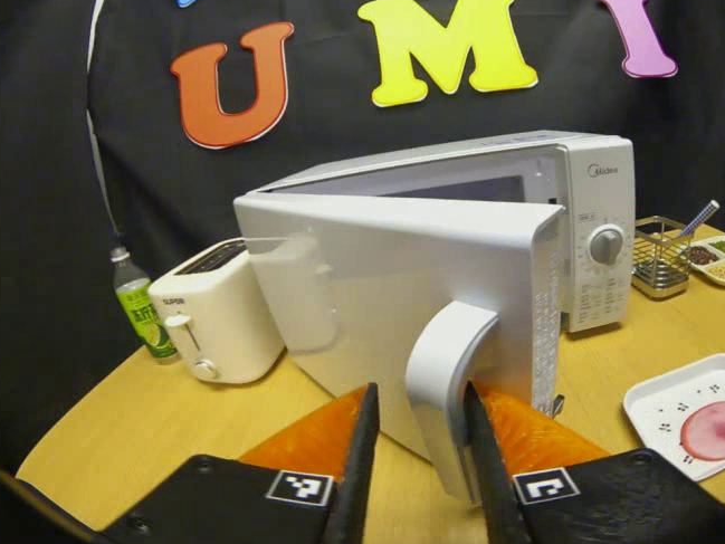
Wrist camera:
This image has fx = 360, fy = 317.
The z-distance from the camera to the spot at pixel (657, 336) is 29.9 cm.
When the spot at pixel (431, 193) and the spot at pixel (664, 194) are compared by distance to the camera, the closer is the spot at pixel (431, 193).
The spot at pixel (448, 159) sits 31.1 cm from the camera.
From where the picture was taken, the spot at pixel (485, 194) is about 32.8 cm away.
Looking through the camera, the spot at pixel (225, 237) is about 74.4 cm away.
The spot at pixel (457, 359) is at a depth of 11.5 cm.
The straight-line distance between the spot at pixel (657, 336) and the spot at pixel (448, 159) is 33.1 cm.
